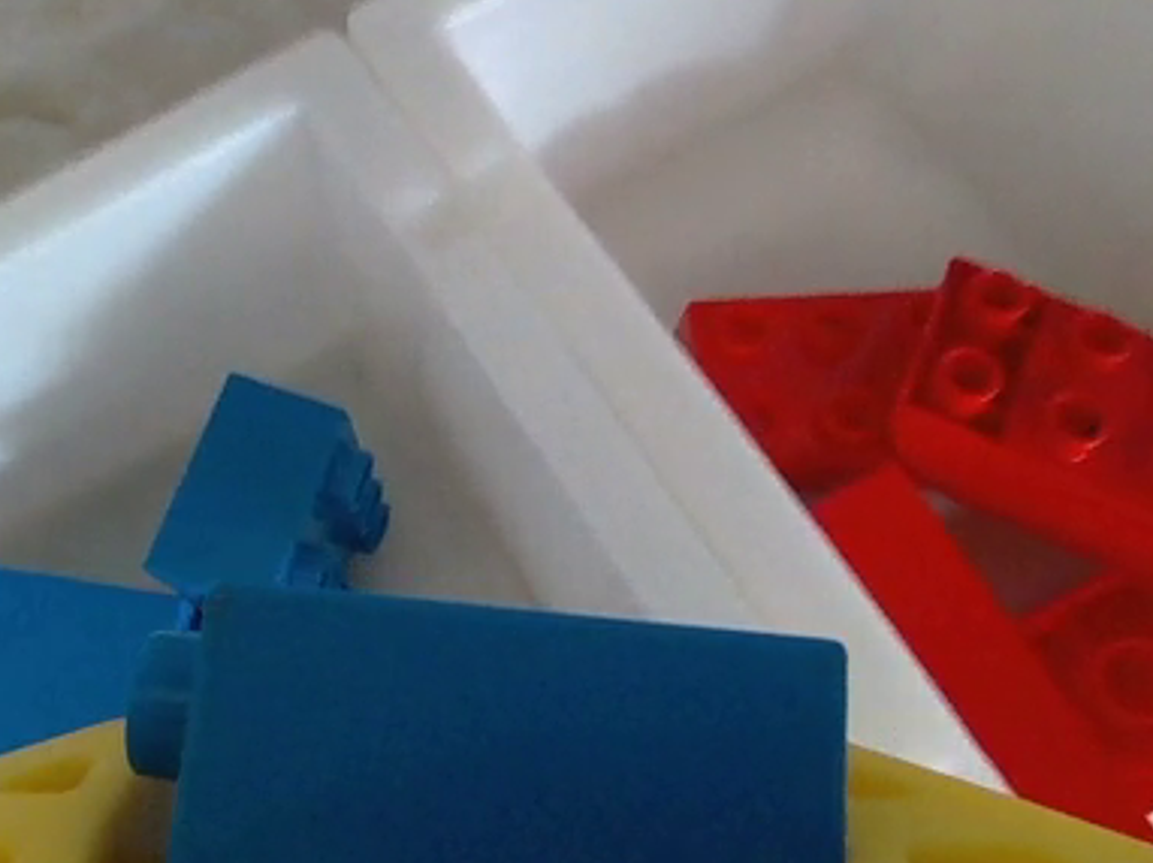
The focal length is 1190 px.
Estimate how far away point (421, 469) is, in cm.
21.6
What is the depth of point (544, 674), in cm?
7.0
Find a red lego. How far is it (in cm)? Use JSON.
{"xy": [1048, 414], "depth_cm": 17.4}
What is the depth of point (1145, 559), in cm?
18.0
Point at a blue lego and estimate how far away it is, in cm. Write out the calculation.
Pixel: (478, 837)
Edge pixels: (173, 826), (843, 826)
Size in pixels = 843 − 173 = 670 px
True size ≈ 3.8 cm
Depth = focal length × true size ÷ size in pixels = 1190 × 3.8 ÷ 670 = 6.7 cm
